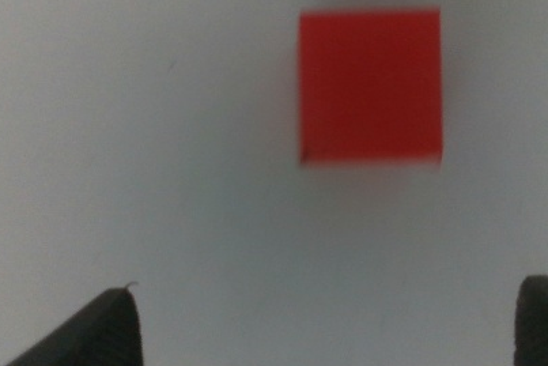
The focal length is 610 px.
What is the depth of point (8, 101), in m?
0.258
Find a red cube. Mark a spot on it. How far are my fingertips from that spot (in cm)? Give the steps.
Where the fingertips would meet: pixel (328, 329), depth ~ 11.9 cm
Red cube: pixel (370, 51), depth ~ 21.2 cm
Ahead = object depth - fingertip depth = 21.2 - 11.9 = 9.3 cm
Right of the fingertips ~ 1.7 cm
Down from the fingertips ~ -7.2 cm
Total distance = sqrt(ahead**2 + right**2 + down**2) = sqrt(9.3**2 + 1.7**2 + (-7.2)**2) = 11.9 cm
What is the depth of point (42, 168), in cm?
25.9
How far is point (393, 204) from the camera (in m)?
0.265
